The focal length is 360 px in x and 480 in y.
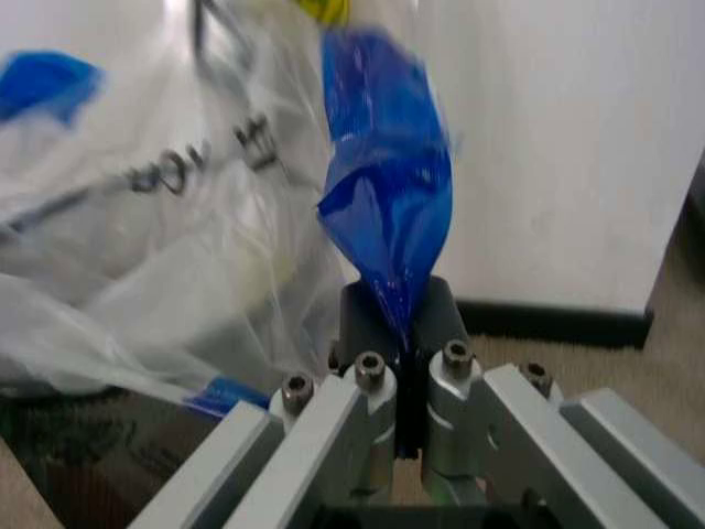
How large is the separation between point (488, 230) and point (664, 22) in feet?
0.777

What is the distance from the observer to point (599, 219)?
448 mm

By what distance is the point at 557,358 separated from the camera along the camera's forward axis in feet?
1.684

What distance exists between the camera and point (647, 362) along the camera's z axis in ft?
1.624

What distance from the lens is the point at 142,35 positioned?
44.8 cm

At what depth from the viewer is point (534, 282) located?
0.487m

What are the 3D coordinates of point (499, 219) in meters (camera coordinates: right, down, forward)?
(0.194, -0.047, 0.465)

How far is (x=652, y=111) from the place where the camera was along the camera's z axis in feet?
1.321

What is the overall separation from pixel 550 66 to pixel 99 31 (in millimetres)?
554

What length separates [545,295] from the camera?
491mm

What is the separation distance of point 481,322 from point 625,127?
0.813 ft

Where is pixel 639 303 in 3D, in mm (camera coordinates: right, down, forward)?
(392, 36, 480)

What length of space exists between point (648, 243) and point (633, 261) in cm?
2.3

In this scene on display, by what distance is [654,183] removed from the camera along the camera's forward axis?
427mm

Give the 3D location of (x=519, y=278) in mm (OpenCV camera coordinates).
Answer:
(231, 11, 488)

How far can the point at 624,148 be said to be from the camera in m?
0.418

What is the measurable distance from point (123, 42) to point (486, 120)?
46.2cm

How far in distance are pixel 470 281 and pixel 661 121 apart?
25.1cm
